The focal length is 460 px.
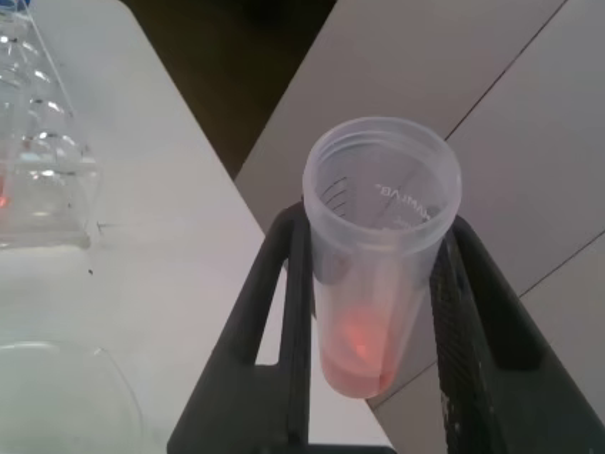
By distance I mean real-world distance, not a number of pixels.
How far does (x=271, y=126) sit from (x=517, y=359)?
122.8cm

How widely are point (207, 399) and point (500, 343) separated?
0.054 m

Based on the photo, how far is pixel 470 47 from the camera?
0.988 m

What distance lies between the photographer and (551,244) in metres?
0.931

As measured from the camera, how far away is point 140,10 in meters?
2.364

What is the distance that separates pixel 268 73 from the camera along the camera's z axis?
258.0 centimetres

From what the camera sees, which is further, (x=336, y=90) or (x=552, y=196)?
(x=336, y=90)

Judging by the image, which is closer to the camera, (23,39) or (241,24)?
(23,39)

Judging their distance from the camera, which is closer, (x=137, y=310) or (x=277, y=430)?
(x=277, y=430)

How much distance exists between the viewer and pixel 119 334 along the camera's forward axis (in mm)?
320

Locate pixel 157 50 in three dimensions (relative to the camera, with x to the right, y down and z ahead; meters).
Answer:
(-0.658, -0.804, 2.182)

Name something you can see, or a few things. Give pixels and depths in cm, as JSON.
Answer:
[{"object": "tube", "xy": [377, 266], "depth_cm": 10.7}]

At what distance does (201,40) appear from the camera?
247.6cm

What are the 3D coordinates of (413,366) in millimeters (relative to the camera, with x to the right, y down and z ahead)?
(278, 349, 1136)

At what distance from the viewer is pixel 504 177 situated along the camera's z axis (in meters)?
0.998

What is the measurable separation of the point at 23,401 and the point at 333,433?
214mm

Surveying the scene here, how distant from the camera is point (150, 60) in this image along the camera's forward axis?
1.905 ft

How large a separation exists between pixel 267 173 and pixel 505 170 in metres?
0.644
